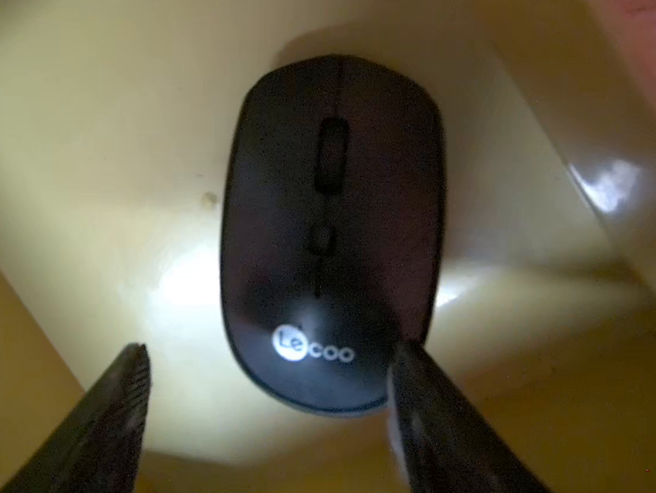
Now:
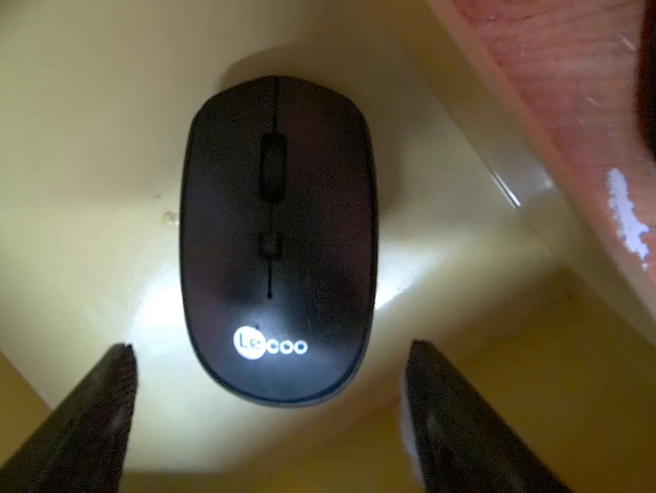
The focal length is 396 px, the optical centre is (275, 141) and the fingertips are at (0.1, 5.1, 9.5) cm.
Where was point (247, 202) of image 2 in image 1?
[300, 191]
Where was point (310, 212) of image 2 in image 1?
[369, 208]
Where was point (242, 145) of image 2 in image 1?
[298, 129]
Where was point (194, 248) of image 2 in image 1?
[237, 235]
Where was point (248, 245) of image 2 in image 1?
[297, 238]
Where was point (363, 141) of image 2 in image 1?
[435, 135]
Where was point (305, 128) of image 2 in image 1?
[371, 116]
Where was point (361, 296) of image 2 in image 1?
[419, 305]
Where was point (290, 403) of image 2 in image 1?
[326, 412]
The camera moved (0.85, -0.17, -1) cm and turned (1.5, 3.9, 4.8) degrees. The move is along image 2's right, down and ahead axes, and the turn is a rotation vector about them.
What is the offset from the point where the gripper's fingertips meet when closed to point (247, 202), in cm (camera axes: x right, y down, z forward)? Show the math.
Match in image 1: (300, 191)
Lens distortion: small
Without the rotation = (300, 191) rotated by (-1.5, -3.9, -4.8) degrees = (278, 200)
Parallax in x = 278 - 247 = 31 px
Pixels from centre = 278 - 275 = 3 px
Depth = (focal length × move right - pixels from centre × move ahead) / parallax = (396 × 0.85 - 3 × (-1)) / 31 = (336.6 - (-3)) / 31 = 339.6 / 31 = 11.0 cm
Right of the camera = (x - centre x) × depth / focal length = (247 - 275) × 11.0 / 396 = -0.8 cm
Down from the camera = (y - centre y) × depth / focal length = (202 - 141) × 11.0 / 396 = 1.7 cm
From the fingertips = (right, down, depth) - fingertips = (-0.8, 1.7, 11.0) - (0.1, 5.1, 9.5) = (-0.9, -3.4, 1.5) cm
Would closing now pinch that exact spot? no
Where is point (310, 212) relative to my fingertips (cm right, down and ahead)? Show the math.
Match in image 1: (369, 208)
Lens distortion: small
Without the rotation = (369, 208) rotated by (-1.5, -3.9, -4.8) degrees = (347, 211)
Parallax in x = 347 - 310 = 37 px
Pixels from centre = 347 - 275 = 72 px
Depth = (focal length × move right - pixels from centre × move ahead) / parallax = (396 × 0.85 - 72 × (-1)) / 37 = (336.6 - (-72)) / 37 = 408.6 / 37 = 11.0 cm
Right of the camera = (x - centre x) × depth / focal length = (310 - 275) × 11.0 / 396 = 1.0 cm
Down from the camera = (y - centre y) × depth / focal length = (212 - 141) × 11.0 / 396 = 2.0 cm
From the fingertips = (right, down, depth) - fingertips = (1.0, 2.0, 11.0) - (0.1, 5.1, 9.5) = (0.9, -3.1, 1.5) cm
Would closing now pinch that exact spot? no
